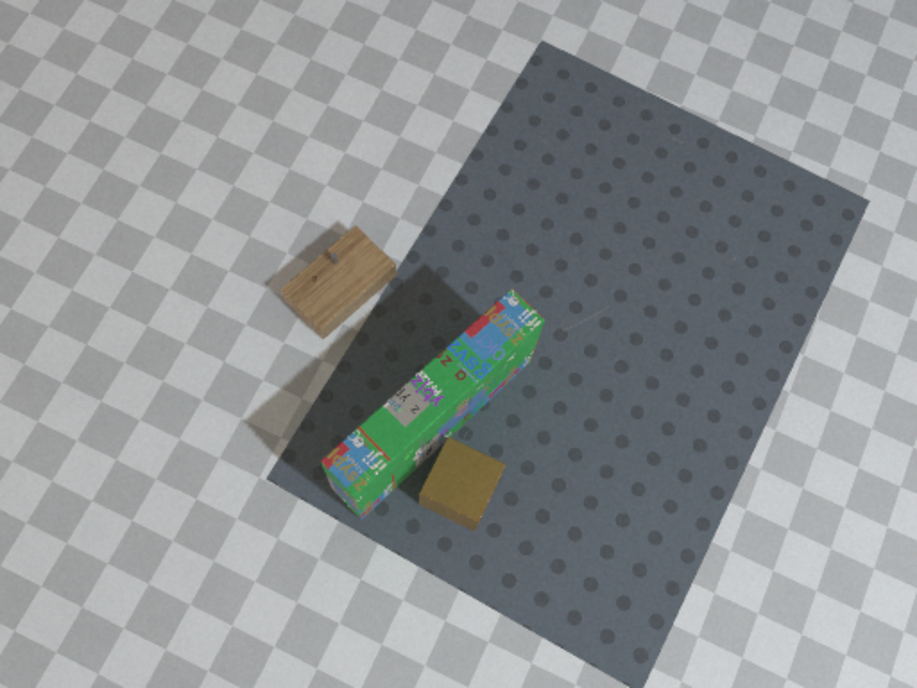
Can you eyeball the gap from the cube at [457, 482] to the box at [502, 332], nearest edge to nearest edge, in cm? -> 0.4
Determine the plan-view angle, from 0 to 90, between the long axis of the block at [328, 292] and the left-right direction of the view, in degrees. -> 45
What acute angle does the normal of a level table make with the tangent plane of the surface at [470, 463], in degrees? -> 90
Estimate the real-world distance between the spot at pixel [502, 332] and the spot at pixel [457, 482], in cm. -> 9.2
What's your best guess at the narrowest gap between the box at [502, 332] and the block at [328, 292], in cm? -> 7.6
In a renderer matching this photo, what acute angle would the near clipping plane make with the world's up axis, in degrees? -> 71
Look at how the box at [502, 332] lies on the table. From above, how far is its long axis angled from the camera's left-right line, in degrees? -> 44
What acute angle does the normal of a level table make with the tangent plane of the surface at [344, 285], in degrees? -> 90
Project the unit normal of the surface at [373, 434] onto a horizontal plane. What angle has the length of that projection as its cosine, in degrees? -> 90
